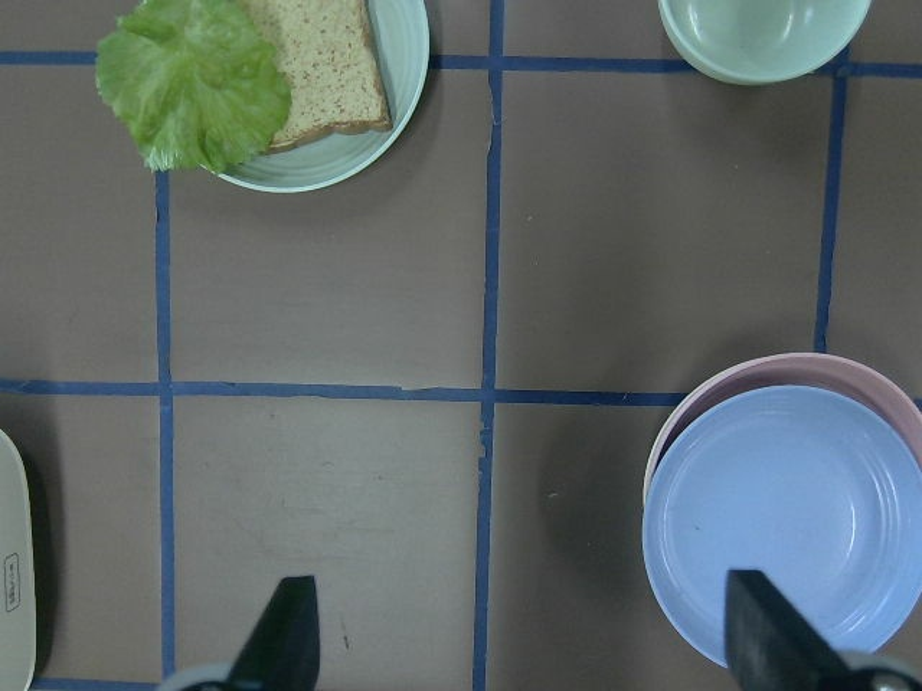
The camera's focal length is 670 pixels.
gripper lateral delta to the blue plate at column 788, row 482 ... 8.9 inches right.
the blue plate at column 788, row 482 camera depth ... 19.5 inches.
